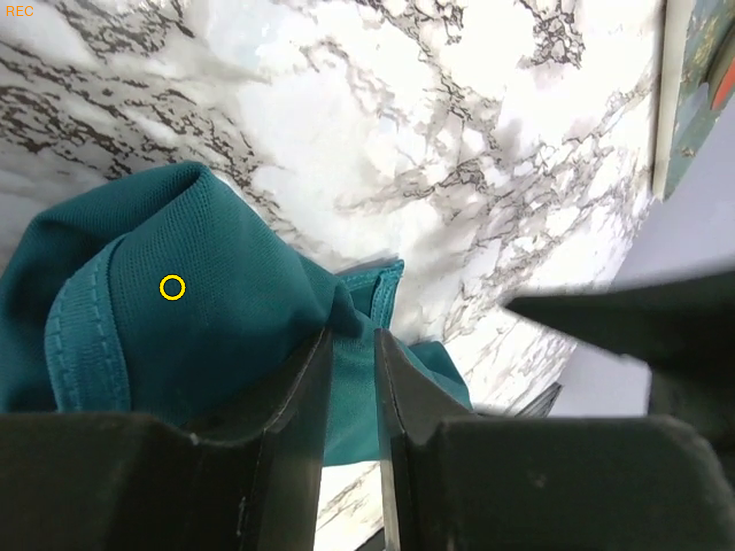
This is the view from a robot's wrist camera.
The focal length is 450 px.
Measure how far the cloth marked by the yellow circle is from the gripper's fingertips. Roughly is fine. roughly 7 cm
